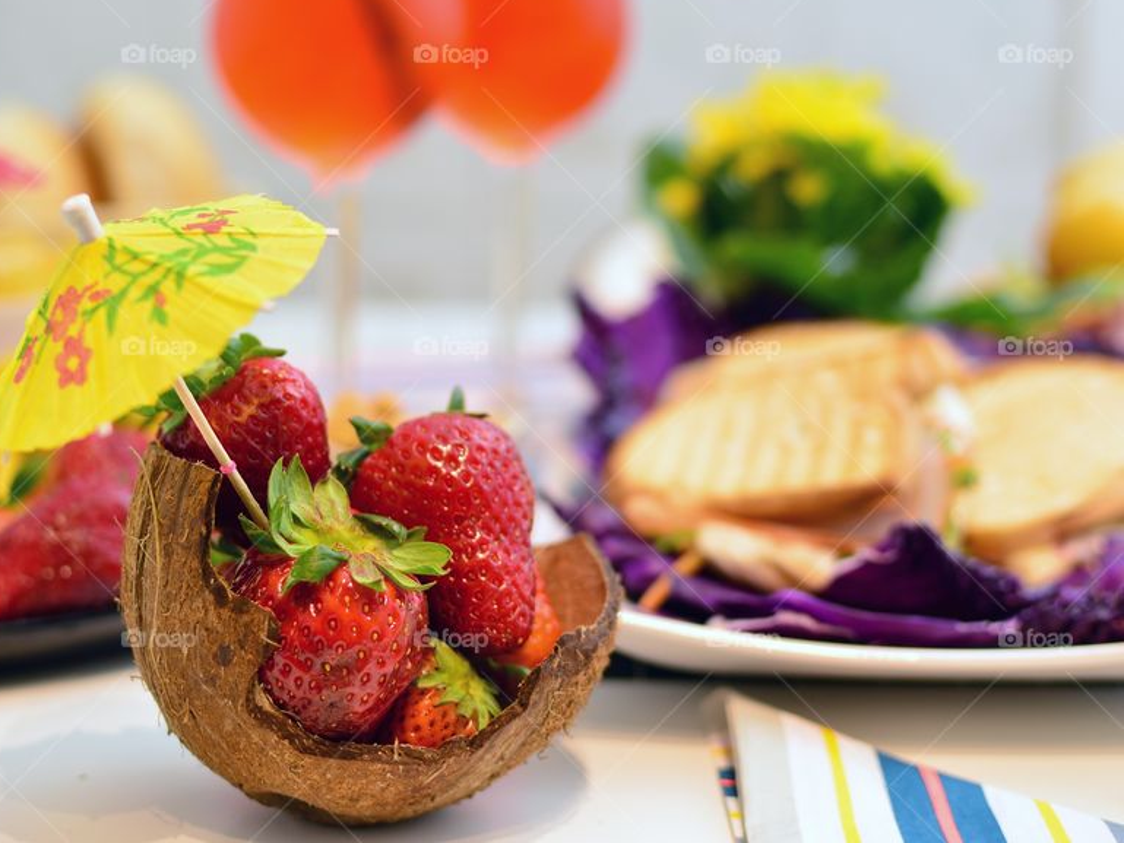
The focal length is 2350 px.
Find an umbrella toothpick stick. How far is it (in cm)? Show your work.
Location: (228, 468)
Edges: (70, 199), (263, 526)
Span in pixels = √((263 - 70)² + (526 - 199)²) = 380 px
Physical span ≈ 8.9 cm
Distance from the camera = focal length × physical span / span in pixels = 2350 × 8.9 / 380 = 55.0 cm
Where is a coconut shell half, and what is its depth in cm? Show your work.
Location: (240, 637)
Edges: (126, 620), (564, 725)
Span in pixels = √((564 - 126)² + (725 - 620)²) = 450 px
Physical span ≈ 11.0 cm
Distance from the camera = focal length × physical span / span in pixels = 2350 × 11.0 / 450 = 57.4 cm
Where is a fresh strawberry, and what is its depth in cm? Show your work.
Location: (336, 604)
Edges: (298, 460), (360, 738)
Span in pixels = √((360 - 298)² + (738 - 460)²) = 285 px
Physical span ≈ 6.9 cm
Distance from the camera = focal length × physical span / span in pixels = 2350 × 6.9 / 285 = 56.9 cm
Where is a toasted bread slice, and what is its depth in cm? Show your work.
Location: (769, 450)
Edges: (608, 462), (915, 436)
Span in pixels = √((915 - 608)² + (462 - 436)²) = 308 px
Physical span ≈ 11.1 cm
Distance from the camera = focal length × physical span / span in pixels = 2350 × 11.1 / 308 = 84.7 cm
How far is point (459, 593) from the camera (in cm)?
59.2
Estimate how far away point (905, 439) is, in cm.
81.5
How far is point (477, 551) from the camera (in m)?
0.591
